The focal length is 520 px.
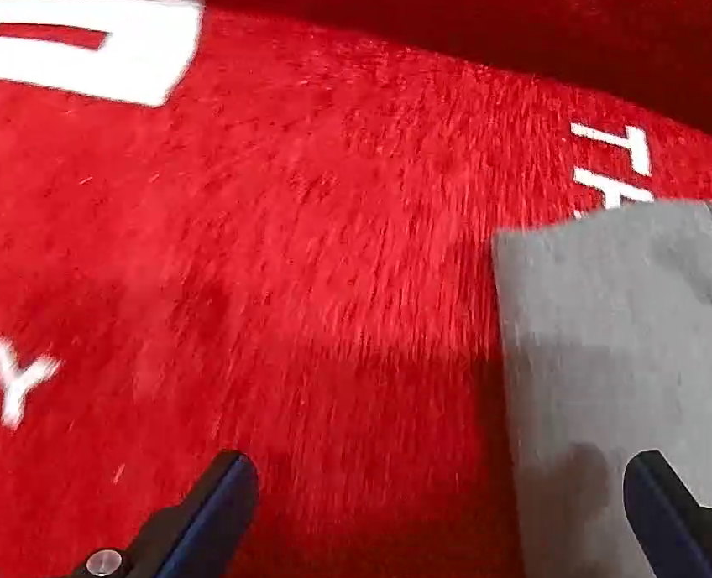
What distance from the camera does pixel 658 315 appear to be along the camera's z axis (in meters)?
0.145

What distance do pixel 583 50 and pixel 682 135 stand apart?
0.205 feet

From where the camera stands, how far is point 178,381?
6.06 inches

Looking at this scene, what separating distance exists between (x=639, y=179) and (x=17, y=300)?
237 millimetres

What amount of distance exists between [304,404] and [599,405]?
0.285ft

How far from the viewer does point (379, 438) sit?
147 millimetres

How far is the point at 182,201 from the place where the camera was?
0.175 meters

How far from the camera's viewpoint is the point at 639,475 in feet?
0.311

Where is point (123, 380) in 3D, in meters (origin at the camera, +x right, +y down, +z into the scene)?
(-0.076, 0.029, 0.154)

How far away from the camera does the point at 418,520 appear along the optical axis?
0.138m

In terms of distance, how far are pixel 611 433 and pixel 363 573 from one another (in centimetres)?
8.3

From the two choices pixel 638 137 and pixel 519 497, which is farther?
pixel 638 137

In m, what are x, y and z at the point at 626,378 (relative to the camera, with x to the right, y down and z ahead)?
(0.080, 0.027, 0.137)

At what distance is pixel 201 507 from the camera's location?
92 millimetres

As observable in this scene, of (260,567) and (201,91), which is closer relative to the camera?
(260,567)

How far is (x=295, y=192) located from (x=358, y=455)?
0.295 feet

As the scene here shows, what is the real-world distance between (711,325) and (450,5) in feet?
0.489

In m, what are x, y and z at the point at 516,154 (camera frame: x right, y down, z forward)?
(0.058, -0.050, 0.180)

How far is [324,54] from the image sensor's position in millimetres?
197

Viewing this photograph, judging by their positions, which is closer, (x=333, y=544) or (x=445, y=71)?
(x=333, y=544)

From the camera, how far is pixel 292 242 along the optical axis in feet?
0.558
